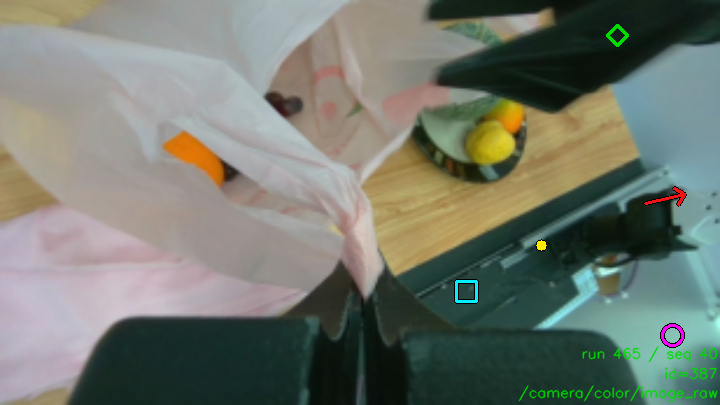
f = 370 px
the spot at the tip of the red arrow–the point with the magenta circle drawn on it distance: 339 mm
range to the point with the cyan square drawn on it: 494 mm
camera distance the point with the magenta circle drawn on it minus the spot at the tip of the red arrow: 182 mm
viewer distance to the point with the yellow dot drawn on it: 566 mm
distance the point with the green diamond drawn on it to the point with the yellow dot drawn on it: 462 mm
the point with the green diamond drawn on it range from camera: 156 mm
